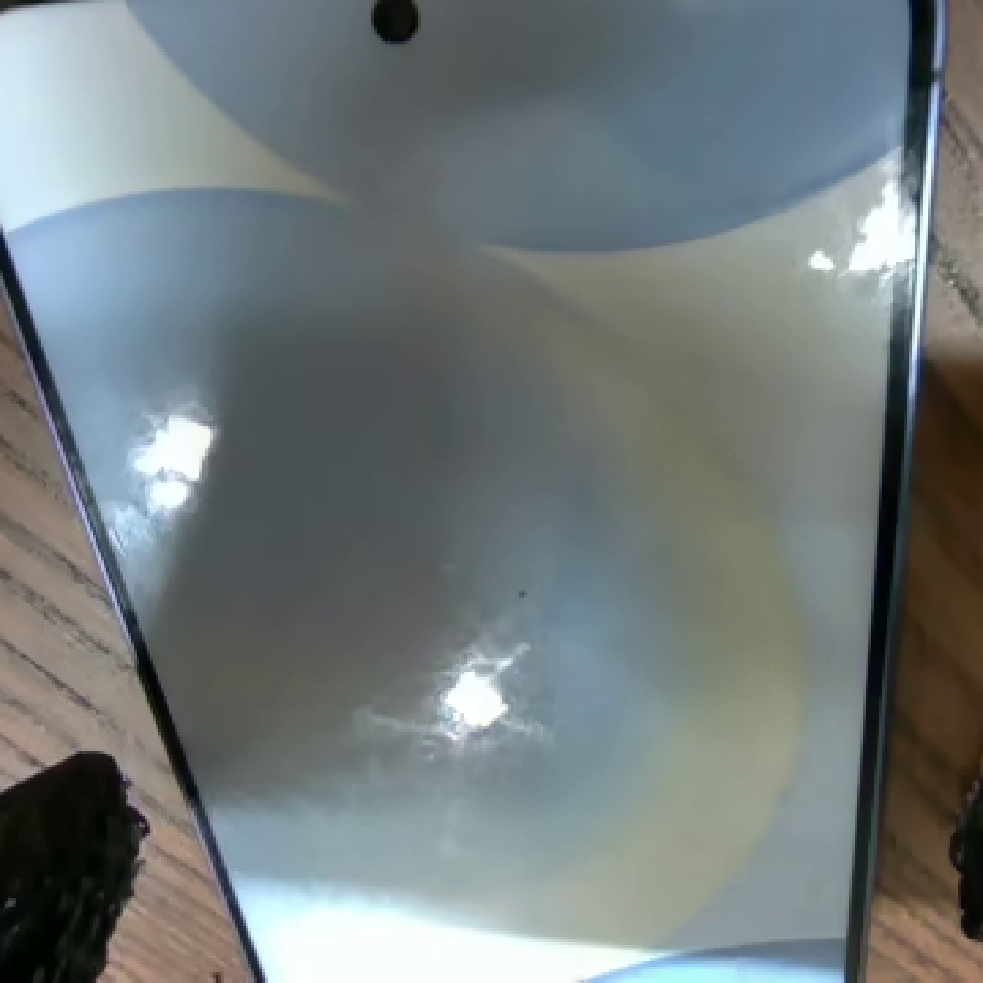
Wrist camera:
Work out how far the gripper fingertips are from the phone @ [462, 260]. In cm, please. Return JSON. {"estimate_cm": 6}
